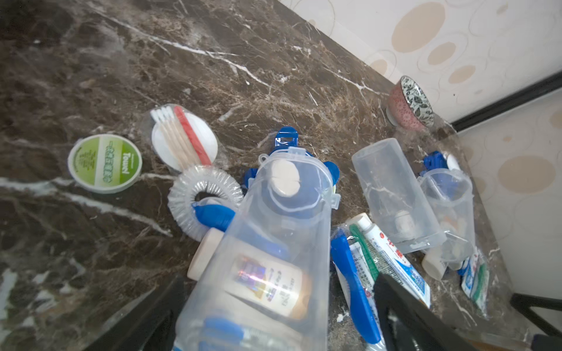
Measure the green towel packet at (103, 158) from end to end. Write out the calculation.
True span ≈ 4.8 cm
Opposite edges: (97, 134), (112, 193)
Span in pixels = √((112 - 97)² + (193 - 134)²) = 61 px
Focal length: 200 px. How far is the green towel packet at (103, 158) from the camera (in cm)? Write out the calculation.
Depth = focal length · true span / span in pixels = 200 · 4.8 / 61 = 15.7 cm
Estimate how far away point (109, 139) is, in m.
0.16
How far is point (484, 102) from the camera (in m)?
0.64
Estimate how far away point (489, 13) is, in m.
0.43
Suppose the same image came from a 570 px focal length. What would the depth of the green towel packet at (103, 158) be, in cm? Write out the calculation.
Depth = focal length · true span / span in pixels = 570 · 4.8 / 61 = 44.9 cm
